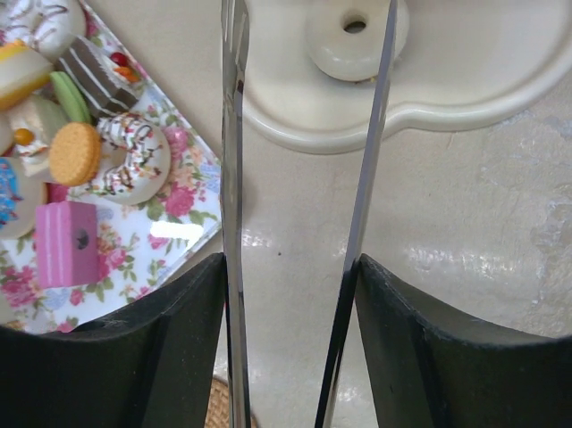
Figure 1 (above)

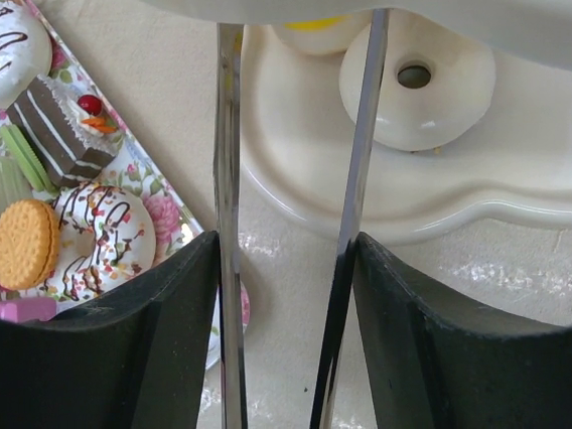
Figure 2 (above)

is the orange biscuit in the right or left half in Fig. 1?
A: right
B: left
B
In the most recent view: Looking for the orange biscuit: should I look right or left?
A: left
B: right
A
